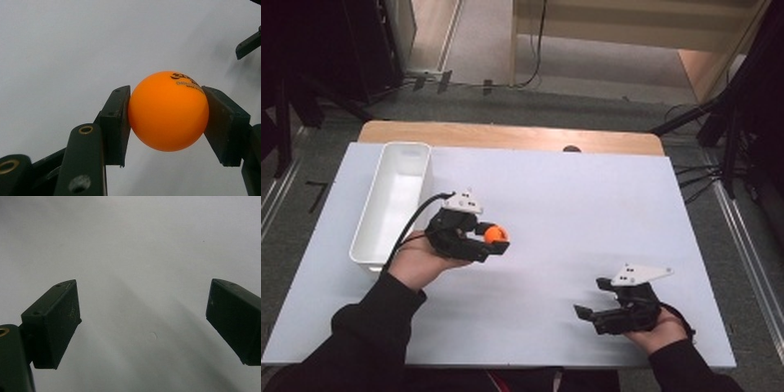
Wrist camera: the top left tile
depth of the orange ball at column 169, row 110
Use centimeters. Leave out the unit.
7.7
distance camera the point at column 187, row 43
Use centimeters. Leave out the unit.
28.6
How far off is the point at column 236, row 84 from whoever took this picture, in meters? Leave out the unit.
0.252
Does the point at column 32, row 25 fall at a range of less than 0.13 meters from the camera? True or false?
False.
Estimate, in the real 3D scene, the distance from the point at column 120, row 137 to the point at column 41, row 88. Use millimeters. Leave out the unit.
178
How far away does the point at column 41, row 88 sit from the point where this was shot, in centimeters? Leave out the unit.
22.1
